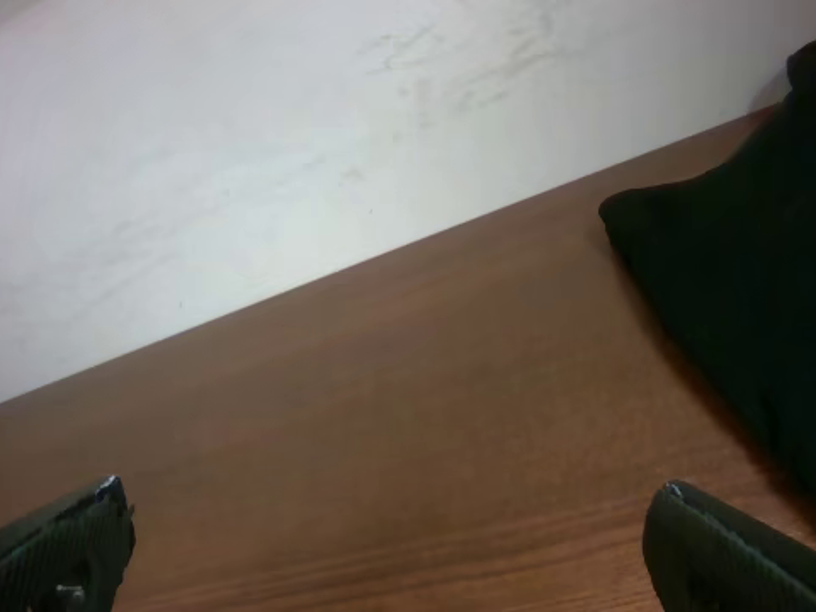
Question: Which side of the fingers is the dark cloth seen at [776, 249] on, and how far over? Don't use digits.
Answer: right: twenty-five centimetres

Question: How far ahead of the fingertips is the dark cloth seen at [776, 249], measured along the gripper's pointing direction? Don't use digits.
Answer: twenty-six centimetres

